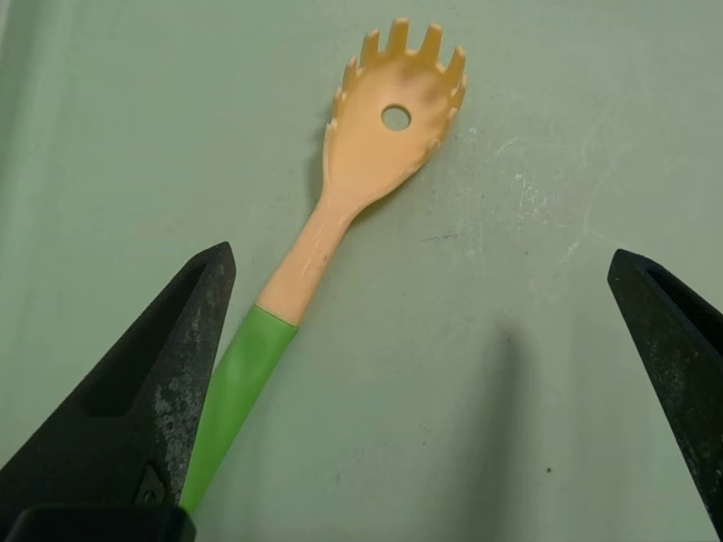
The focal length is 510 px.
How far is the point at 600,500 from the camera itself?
0.493 feet

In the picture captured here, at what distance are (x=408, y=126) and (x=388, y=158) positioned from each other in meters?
0.016

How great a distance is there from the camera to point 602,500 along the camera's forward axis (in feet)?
0.492

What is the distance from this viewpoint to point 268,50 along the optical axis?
0.575 feet

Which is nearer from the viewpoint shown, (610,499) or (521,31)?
(610,499)

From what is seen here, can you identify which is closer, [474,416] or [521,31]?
[474,416]

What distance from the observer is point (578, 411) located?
0.155m

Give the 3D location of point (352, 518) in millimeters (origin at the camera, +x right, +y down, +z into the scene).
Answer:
(-2, 74, 149)

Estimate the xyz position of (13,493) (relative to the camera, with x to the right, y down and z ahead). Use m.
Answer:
(-0.043, 0.028, 0.064)

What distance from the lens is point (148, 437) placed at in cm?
7.6

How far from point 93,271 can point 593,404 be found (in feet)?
0.533

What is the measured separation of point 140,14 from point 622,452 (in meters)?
0.215

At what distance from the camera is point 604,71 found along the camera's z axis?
0.576 feet

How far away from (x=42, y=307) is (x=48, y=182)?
40 mm

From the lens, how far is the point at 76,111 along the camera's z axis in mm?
171

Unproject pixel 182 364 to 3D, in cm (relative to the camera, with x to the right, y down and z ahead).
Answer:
(-3.1, 1.6, 9.0)

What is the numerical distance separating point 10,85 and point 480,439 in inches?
7.34

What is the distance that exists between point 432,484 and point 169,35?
17.1 cm

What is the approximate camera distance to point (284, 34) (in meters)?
0.176

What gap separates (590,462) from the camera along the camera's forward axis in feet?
0.499
